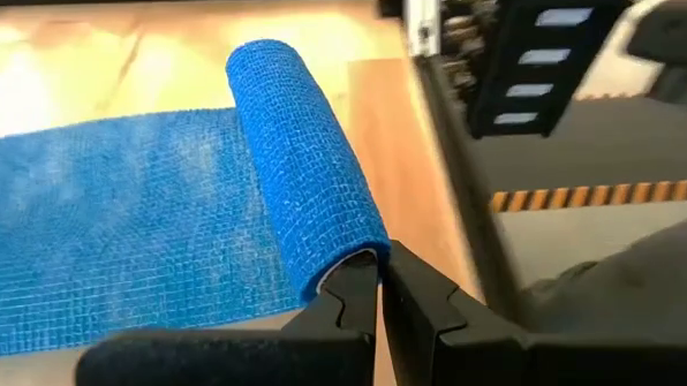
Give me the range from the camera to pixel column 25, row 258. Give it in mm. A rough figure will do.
169
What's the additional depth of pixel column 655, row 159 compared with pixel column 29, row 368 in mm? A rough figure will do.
1137
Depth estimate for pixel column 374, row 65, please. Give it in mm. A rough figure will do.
290
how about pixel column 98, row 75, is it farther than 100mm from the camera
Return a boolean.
True
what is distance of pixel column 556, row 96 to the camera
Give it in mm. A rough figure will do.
443
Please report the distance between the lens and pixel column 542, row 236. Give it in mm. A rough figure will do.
1121
